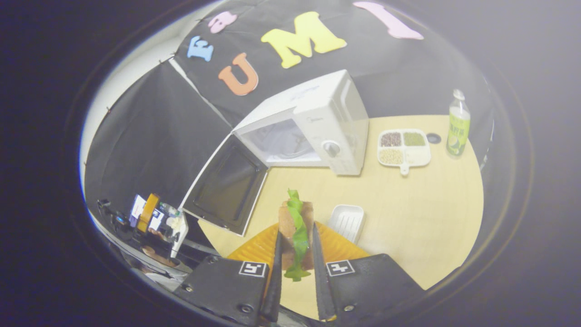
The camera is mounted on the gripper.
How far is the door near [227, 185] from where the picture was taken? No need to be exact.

454 mm.

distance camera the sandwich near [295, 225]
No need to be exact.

115 mm.

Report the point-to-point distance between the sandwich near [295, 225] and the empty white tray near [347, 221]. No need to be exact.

204 mm.

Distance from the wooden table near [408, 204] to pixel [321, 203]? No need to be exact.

224 mm.

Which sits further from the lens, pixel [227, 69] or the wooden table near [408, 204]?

Pixel [227, 69].

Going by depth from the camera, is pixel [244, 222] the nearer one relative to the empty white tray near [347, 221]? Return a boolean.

False

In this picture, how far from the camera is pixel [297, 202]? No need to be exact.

130 mm.

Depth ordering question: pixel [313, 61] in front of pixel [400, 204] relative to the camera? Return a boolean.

False

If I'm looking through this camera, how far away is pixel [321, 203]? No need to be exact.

367 mm.

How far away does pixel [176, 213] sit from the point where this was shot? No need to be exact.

903 mm.

